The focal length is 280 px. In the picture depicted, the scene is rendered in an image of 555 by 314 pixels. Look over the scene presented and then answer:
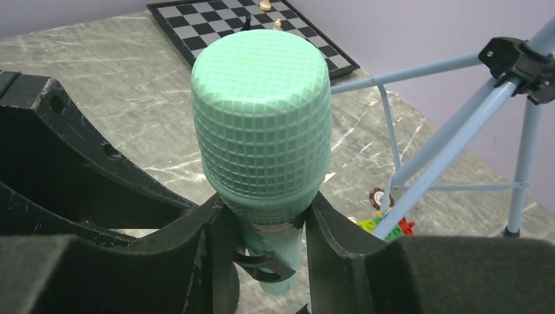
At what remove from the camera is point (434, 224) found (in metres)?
0.43

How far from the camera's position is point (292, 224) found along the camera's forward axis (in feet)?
0.37

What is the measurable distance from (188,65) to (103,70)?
0.437ft

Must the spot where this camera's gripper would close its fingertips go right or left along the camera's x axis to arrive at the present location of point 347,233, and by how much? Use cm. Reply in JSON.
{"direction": "right", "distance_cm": 2.5}

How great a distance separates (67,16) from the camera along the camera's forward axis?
0.52 m

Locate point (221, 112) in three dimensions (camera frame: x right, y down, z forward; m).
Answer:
(-0.015, -0.010, 0.068)

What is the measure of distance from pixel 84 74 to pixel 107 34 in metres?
0.11

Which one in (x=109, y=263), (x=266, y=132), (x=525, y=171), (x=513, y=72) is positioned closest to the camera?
(x=109, y=263)

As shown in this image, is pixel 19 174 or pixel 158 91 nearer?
pixel 19 174

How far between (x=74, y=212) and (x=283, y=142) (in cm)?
13.3

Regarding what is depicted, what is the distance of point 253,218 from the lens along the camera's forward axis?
0.10 m

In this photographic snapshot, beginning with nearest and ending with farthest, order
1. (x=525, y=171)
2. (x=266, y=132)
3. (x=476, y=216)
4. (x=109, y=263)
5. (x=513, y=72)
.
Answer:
(x=109, y=263) → (x=266, y=132) → (x=513, y=72) → (x=525, y=171) → (x=476, y=216)

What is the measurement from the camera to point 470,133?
0.785 feet

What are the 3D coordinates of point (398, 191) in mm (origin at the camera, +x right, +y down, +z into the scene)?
(183, 58, 448)

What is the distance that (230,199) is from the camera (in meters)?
0.09

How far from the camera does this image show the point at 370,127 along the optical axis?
52.2cm

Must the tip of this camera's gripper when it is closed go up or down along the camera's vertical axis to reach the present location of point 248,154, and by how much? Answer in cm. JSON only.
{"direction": "up", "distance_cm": 1.9}

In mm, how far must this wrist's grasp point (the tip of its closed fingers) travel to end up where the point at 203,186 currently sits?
252

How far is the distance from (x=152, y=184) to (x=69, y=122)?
0.05 metres

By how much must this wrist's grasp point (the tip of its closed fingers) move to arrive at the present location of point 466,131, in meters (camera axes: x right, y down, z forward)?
(0.163, -0.040, 0.091)

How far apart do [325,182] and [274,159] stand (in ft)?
1.18

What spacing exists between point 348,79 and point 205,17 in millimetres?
317

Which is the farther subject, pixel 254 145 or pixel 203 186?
pixel 203 186

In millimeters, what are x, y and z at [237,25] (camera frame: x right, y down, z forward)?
(-91, -265, 577)

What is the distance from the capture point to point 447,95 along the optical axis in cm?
53.4

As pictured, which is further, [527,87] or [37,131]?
[527,87]

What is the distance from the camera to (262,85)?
0.227 ft
